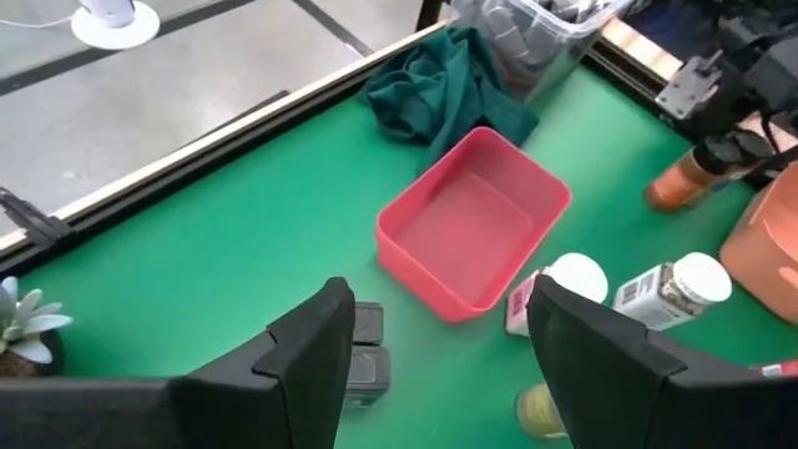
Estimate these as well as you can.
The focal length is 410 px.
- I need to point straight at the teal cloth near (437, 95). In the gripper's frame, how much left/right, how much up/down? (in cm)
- 3 centimeters right; 4 centimeters up
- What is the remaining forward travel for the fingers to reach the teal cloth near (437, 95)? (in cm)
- 38 centimeters
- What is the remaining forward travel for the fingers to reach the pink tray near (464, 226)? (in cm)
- 33 centimeters
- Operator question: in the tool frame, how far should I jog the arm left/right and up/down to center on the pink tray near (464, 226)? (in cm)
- 6 centimeters right; 10 centimeters down
